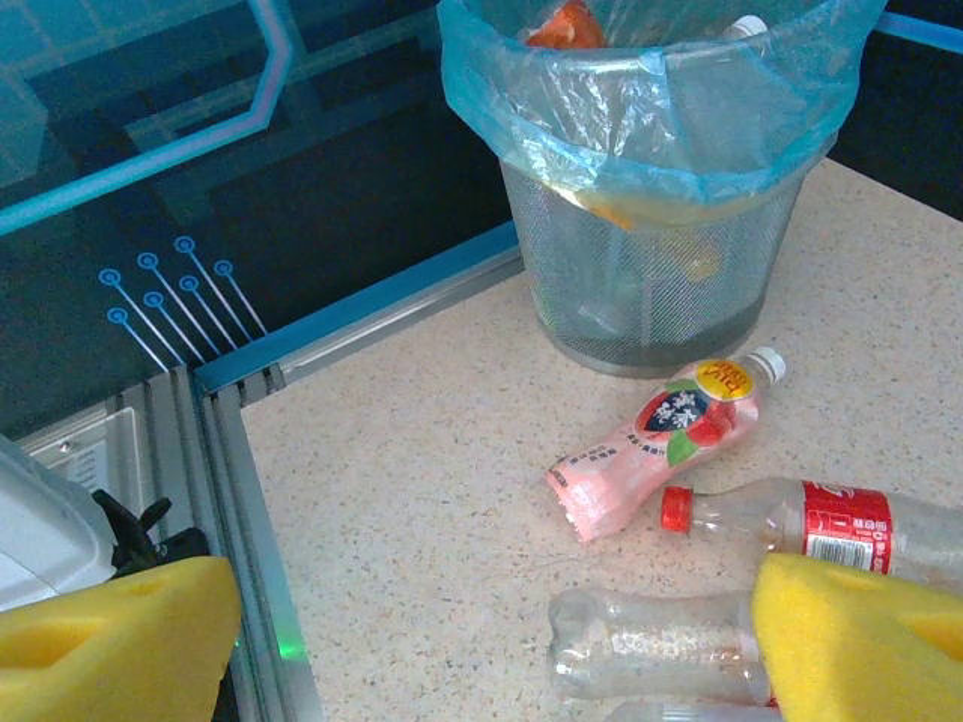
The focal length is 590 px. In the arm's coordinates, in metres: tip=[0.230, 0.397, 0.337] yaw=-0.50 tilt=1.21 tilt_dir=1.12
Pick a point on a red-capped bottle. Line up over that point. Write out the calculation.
Red-capped bottle: at (813, 519)
Spot straight below the gripper: below the image
Gap right in the image: about 0.155 m
Gap up in the image: about 0.133 m
Image right, in the arm's axes = (cos(yaw), sin(yaw)) = (cos(-0.50), sin(-0.50)) = (0.878, -0.479)
Image up, in the arm's axes = (-sin(yaw), cos(yaw)) = (0.479, 0.878)
Move = gap right * image right + gap up * image up = 0.155 * (0.878, -0.479) + 0.133 * (0.479, 0.878) = (0.200, 0.043) m
Goal = tip + move = (0.230, 0.397) + (0.200, 0.043) = (0.430, 0.440) m
Length of the move = sqrt(0.200^2 + 0.043^2) = 0.205 m
Lined up to begin with (within 0.02 m)? 0.205 >= 0.02, so no
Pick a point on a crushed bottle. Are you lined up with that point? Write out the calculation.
Crushed bottle: at (662, 640)
Spot straight below the gripper: below the image
Gap right in the image: about 0.058 m
Gap up in the image: about 0.082 m
Image right, in the arm's axes = (cos(yaw), sin(yaw)) = (cos(-0.50), sin(-0.50)) = (0.878, -0.479)
Image up, in the arm's axes = (-sin(yaw), cos(yaw)) = (0.479, 0.878)
Move = gap right * image right + gap up * image up = 0.058 * (0.878, -0.479) + 0.082 * (0.479, 0.878) = (0.090, 0.044) m
Goal = tip + move = (0.230, 0.397) + (0.090, 0.044) = (0.320, 0.441) m
Length of the move = sqrt(0.090^2 + 0.044^2) = 0.100 m
Lined up (within 0.02 m)? 0.100 >= 0.02, so no
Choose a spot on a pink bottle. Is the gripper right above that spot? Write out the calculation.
Pink bottle: at (647, 452)
Spot straight below the gripper: below the image
Gap right in the image: about 0.069 m
Gap up in the image: about 0.194 m
Image right, in the arm's axes = (cos(yaw), sin(yaw)) = (cos(-0.50), sin(-0.50)) = (0.878, -0.479)
Image up, in the arm's axes = (-sin(yaw), cos(yaw)) = (0.479, 0.878)
Move = gap right * image right + gap up * image up = 0.069 * (0.878, -0.479) + 0.194 * (0.479, 0.878) = (0.154, 0.137) m
Goal = tip + move = (0.230, 0.397) + (0.154, 0.137) = (0.384, 0.534) m
Length of the move = sqrt(0.154^2 + 0.137^2) = 0.206 m
Lined up (within 0.02 m)? 0.206 >= 0.02, so no
